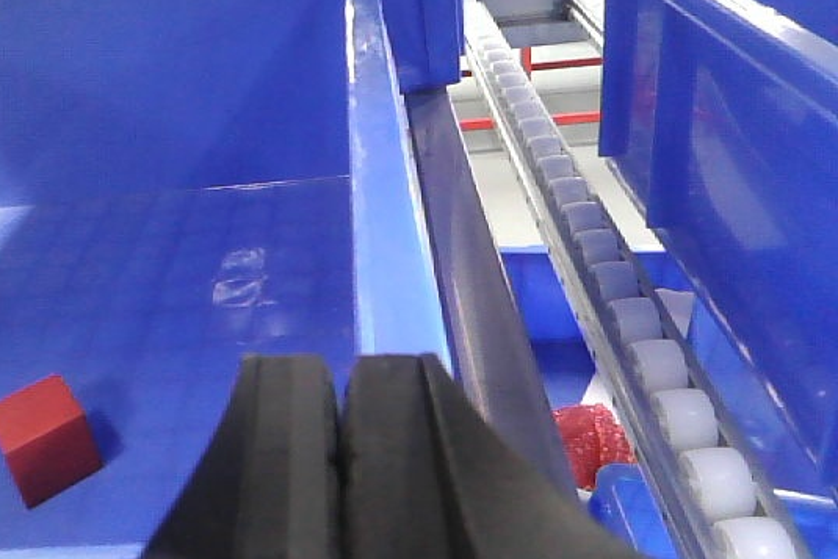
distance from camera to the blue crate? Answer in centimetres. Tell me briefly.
The distance between the lens and the blue crate is 23.6 centimetres.

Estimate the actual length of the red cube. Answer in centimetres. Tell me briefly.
Along its longest axis, the red cube measures 4.8 centimetres.

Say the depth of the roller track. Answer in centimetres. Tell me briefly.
In camera coordinates, the roller track has a depth of 43.0 centimetres.

